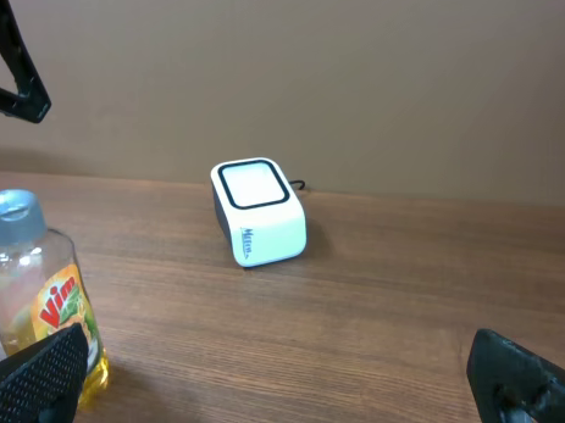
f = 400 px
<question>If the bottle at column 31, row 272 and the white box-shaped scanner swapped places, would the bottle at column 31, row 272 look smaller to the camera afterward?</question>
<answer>yes</answer>
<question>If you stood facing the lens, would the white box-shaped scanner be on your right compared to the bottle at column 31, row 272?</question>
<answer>no</answer>
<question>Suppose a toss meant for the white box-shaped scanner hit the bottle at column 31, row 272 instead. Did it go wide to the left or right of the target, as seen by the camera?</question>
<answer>left</answer>
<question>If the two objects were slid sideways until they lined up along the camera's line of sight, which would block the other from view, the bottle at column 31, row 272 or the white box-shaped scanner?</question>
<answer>the bottle</answer>
